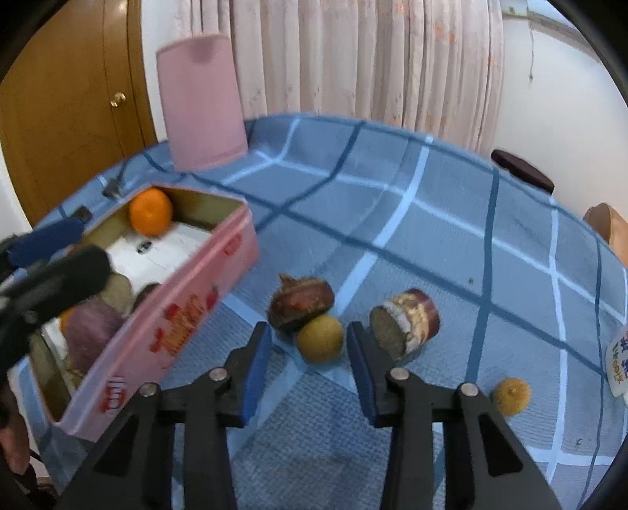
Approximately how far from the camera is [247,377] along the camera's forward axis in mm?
76

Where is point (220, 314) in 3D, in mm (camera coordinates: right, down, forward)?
(-59, 31, 155)

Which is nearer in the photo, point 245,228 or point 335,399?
point 335,399

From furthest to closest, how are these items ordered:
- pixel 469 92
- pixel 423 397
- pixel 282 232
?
pixel 469 92 → pixel 282 232 → pixel 423 397

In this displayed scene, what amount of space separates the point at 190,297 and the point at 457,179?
1.015 ft

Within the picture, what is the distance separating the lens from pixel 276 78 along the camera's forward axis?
2.560ft

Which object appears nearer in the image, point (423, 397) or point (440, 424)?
point (423, 397)

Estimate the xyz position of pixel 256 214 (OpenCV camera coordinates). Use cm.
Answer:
(-5.1, -5.5, 23.4)

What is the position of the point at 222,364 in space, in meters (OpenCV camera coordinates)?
(-0.050, 0.057, 0.128)

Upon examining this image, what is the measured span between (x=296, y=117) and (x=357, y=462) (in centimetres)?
43.6

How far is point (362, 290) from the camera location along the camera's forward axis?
16.5 centimetres

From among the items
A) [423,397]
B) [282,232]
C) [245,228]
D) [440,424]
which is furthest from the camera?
[282,232]

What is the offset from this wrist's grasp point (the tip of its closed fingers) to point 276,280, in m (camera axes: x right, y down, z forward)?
(-0.023, -0.028, 0.045)

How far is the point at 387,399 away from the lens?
0.219 feet

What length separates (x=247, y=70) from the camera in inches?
27.24

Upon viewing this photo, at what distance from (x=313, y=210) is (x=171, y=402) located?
21.1 centimetres

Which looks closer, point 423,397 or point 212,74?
point 423,397

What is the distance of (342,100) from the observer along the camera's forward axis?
37.81 inches

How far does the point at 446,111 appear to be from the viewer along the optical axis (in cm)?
122.4

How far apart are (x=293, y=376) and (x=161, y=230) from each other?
7.46 inches

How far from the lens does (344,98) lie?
95.4cm

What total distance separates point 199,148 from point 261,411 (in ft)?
1.166

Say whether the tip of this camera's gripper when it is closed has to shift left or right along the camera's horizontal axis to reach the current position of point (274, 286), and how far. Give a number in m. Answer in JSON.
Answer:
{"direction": "left", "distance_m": 0.024}

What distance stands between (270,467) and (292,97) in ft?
3.681

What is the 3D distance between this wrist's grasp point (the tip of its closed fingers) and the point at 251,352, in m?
0.046

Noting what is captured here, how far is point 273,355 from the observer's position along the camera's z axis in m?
0.134

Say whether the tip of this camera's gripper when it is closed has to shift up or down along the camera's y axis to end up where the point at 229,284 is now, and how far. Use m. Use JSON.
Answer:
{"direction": "up", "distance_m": 0.025}
